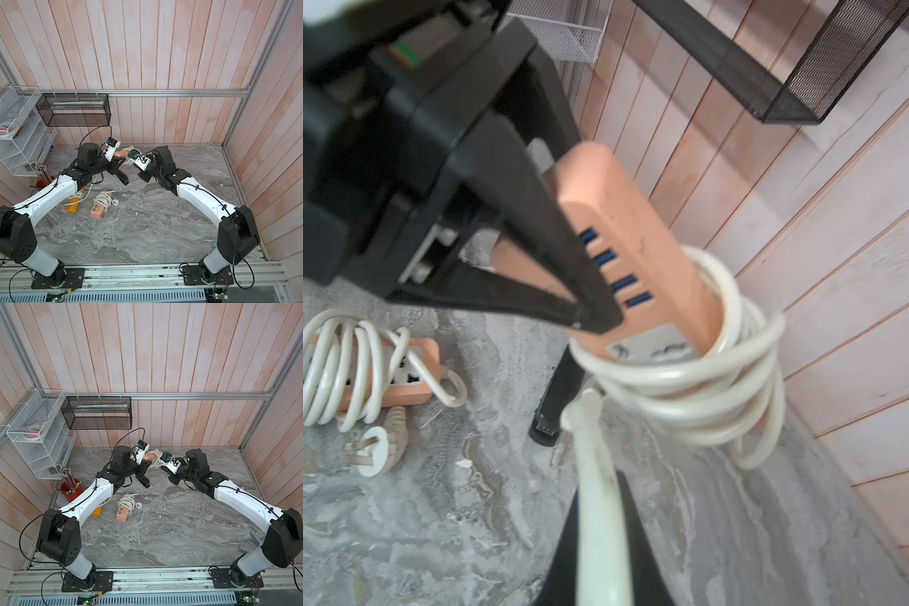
Check which of the surface at [342, 362] and the surface at [797, 369] is farther from the camera. The surface at [797, 369]
is the surface at [741, 168] closer than 69 cm to the camera
Write 1 for yes and 0 for no. 1
Looking at this photo, what's the depth of the surface at [894, 195] in cm? Around 34.6 cm
I want to know how far the surface at [853, 275] is from the camera. Give it in cm. Around 39.1 cm
What is the distance between the camera and the surface at [547, 358] in cm? Around 38.2 cm
